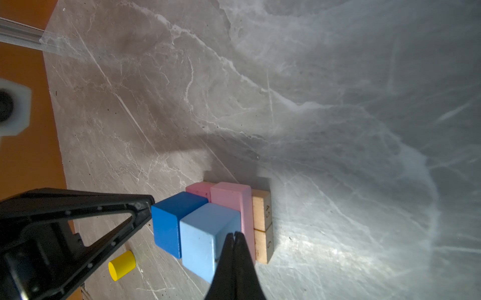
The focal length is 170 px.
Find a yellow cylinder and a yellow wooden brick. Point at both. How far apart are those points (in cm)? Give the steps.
Yellow cylinder: pixel (121, 265), depth ≈ 27.7 cm
Yellow wooden brick: pixel (261, 196), depth ≈ 12.8 cm
Offset in the image plane ≈ 25.5 cm
Depth offset = 27.7 − 12.8 = 14.9 cm
Straight-line distance = √(offset in the image plane² + depth offset²) = √(25.5² + 14.9²) = 29.5 cm
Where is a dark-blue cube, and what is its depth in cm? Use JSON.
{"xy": [171, 209], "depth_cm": 11.8}
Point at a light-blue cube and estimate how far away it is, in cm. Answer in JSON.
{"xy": [206, 226], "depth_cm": 10.1}
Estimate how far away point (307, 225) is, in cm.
12.3
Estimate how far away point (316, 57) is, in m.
0.108
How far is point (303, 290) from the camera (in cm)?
13.0
